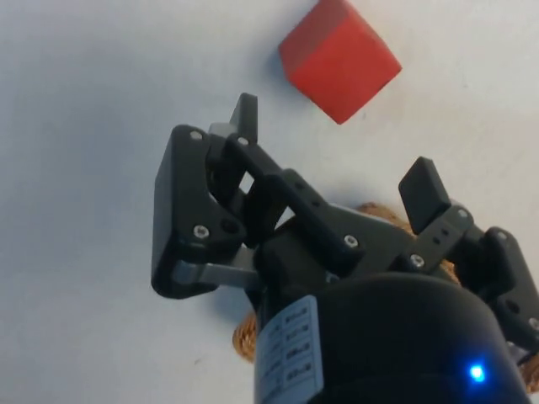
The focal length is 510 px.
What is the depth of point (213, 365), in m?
0.543
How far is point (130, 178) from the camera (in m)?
0.390
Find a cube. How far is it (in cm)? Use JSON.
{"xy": [338, 58], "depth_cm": 29.2}
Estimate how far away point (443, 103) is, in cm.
37.3
